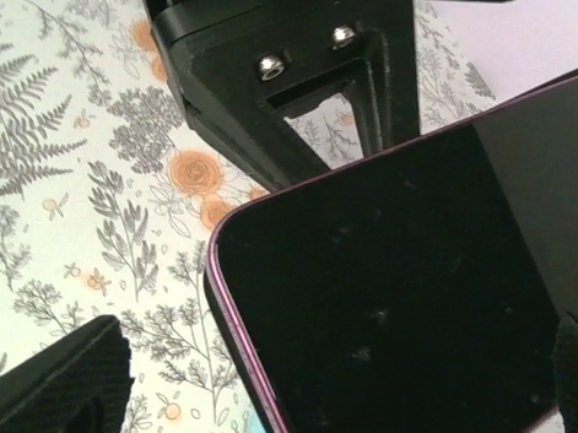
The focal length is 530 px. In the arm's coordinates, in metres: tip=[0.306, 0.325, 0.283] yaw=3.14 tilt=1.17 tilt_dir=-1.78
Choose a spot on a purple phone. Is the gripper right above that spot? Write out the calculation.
Purple phone: at (400, 272)
Spot straight below the gripper: (318, 368)
Gap right in the image ≈ 0.016 m
Gap up in the image ≈ 0.021 m
Image right, in the arm's axes = (cos(yaw), sin(yaw)) = (cos(3.14), sin(3.14)) = (-1.000, 0.002)
Image up, in the arm's axes = (-sin(yaw), cos(yaw)) = (-0.002, -1.000)
Move = gap right × image right + gap up × image up = 0.016 × (-1.000, 0.002) + 0.021 × (-0.002, -1.000) = (-0.016, -0.021) m
New position = tip + move = (0.306, 0.325) + (-0.016, -0.021) = (0.290, 0.304) m
Distance to move = √((-0.016)² + (-0.021)²) = 0.026 m
Lined up (within 0.02 m)? 0.026 ≥ 0.02, so no
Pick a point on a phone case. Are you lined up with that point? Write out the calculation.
Phone case: at (220, 299)
Spot straight below the gripper: (318, 368)
Gap right in the image ≈ -0.021 m
Gap up in the image ≈ 0.011 m
Image right, in the arm's axes = (cos(yaw), sin(yaw)) = (cos(3.14), sin(3.14)) = (-1.000, 0.002)
Image up, in the arm's axes = (-sin(yaw), cos(yaw)) = (-0.002, -1.000)
Move = gap right × image right + gap up × image up = -0.021 × (-1.000, 0.002) + 0.011 × (-0.002, -1.000) = (0.021, -0.011) m
New position = tip + move = (0.306, 0.325) + (0.021, -0.011) = (0.327, 0.314) m
Distance to move = √(0.021² + (-0.011)²) = 0.024 m
Lined up (within 0.02 m)? 0.024 ≥ 0.02, so no
